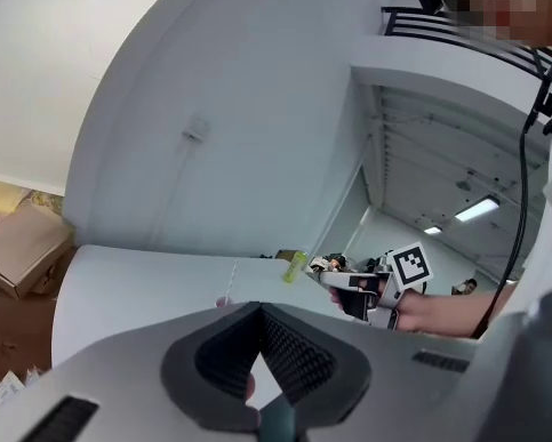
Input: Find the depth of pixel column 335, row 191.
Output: Maybe 187.7 centimeters.
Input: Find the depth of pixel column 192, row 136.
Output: Maybe 56.8 centimeters.
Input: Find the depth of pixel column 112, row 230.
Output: Maybe 48.0 centimeters.
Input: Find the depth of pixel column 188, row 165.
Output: Maybe 61.1 centimeters.
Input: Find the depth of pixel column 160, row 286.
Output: Maybe 42.0 centimeters.
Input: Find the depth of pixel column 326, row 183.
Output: Maybe 160.0 centimeters.
